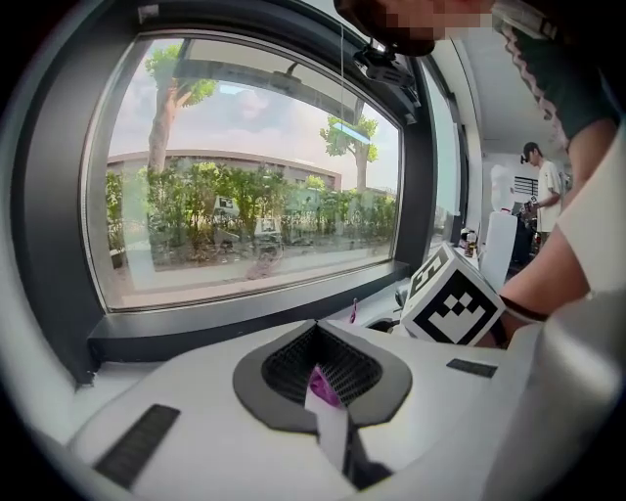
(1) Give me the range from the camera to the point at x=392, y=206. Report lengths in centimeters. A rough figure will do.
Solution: about 53 cm
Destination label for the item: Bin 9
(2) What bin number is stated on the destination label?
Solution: Bin 9
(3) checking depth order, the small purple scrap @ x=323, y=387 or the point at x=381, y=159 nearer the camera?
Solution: the small purple scrap @ x=323, y=387
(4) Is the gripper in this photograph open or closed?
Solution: The gripper appears to be closed, with the tips of its jaws together.
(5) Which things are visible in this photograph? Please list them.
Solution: The view includes a black gripper, a small purple item, a block with black-and-white markers, a large window, trees, a hedge and people.
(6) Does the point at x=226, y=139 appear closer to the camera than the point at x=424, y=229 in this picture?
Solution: yes
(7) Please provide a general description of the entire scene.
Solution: This is a wide-angle view from a gripper working indoors beside a large, dark-framed window, through which trees and a hedge can be seen. A person's arm reaches in from the right near a white block with black marker patterns. Another person in a light shirt stands in the background.
